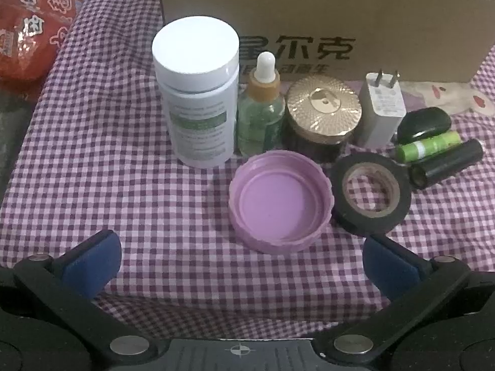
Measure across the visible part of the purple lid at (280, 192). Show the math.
Physical span ≈ 7.4 cm
Edges: (277, 150), (285, 254)
Span in the image = √((285 − 277)² + (254 − 150)²) = 104 px
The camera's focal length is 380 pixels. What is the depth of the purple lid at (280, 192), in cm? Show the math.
Depth = focal length × physical span ÷ span in the image = 380 × 7.4 ÷ 104 = 27.0 cm
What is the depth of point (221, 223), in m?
0.261
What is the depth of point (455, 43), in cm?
29.6
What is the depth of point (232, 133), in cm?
26.7
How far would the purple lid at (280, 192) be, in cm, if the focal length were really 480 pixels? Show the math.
Depth = focal length × physical span ÷ span in the image = 480 × 7.4 ÷ 104 = 34.2 cm
